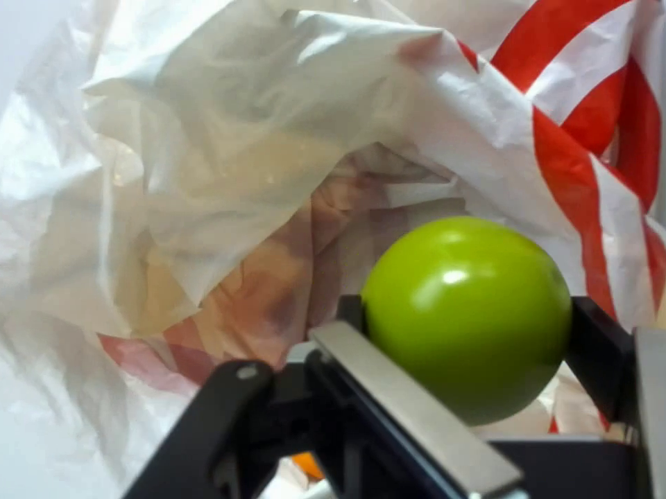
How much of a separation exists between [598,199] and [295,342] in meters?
0.194

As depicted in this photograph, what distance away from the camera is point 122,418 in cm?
30.1

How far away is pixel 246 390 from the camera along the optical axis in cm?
10.4

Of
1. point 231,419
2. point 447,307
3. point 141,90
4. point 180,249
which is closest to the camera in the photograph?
point 231,419

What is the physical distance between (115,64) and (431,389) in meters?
0.168

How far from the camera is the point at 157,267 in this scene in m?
0.274

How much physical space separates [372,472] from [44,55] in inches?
8.94

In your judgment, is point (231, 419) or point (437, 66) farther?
point (437, 66)

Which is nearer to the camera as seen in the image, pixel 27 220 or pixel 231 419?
pixel 231 419

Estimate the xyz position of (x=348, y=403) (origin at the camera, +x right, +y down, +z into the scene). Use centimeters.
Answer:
(0.3, 3.0, 10.0)

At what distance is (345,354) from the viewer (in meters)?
0.111

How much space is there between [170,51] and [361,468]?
0.157 m

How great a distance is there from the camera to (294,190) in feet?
0.797

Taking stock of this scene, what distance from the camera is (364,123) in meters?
0.238

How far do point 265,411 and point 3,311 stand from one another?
234 mm

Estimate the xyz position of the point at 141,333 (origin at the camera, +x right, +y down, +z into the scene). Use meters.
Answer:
(-0.105, 0.046, 0.289)

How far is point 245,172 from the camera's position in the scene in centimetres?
22.8

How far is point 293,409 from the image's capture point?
0.111m

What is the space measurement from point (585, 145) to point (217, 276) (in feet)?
0.603

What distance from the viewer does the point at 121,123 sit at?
0.209 metres

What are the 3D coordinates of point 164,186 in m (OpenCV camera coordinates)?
(-0.071, -0.027, 0.222)

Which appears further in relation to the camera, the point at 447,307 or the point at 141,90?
the point at 141,90

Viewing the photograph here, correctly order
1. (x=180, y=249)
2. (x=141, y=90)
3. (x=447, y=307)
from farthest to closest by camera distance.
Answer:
(x=180, y=249) > (x=141, y=90) > (x=447, y=307)
